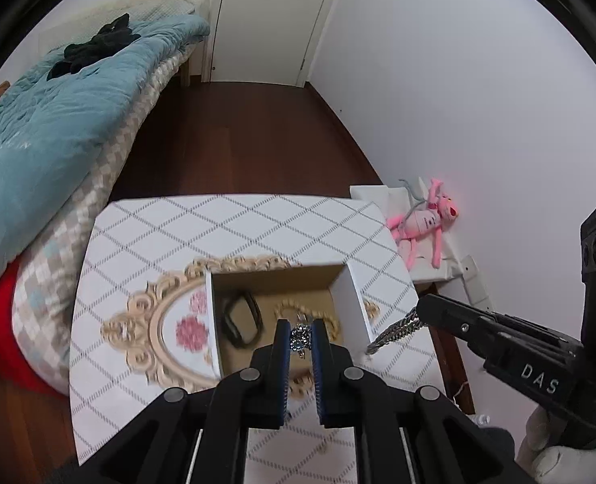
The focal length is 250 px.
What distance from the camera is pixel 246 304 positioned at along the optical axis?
32.2cm

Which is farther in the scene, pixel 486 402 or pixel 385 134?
pixel 385 134

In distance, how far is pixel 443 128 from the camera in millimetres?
789

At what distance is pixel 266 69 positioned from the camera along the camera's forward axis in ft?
5.840

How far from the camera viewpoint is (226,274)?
0.276m

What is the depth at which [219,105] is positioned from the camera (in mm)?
1494

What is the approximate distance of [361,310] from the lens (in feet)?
0.934

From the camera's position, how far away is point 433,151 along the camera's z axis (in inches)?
33.93

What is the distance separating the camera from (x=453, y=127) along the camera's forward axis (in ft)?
2.430

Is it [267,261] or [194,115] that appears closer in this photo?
[267,261]

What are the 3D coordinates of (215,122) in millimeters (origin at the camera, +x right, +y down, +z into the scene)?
(-510, -762, 1362)

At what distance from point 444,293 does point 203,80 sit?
231.3cm

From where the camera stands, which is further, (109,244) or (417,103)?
(417,103)

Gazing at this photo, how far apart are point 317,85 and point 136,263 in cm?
207.5

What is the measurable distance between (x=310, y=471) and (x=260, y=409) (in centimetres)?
27.3

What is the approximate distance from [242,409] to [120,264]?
0.347m

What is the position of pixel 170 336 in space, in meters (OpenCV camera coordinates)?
(-0.165, 0.119, 0.272)
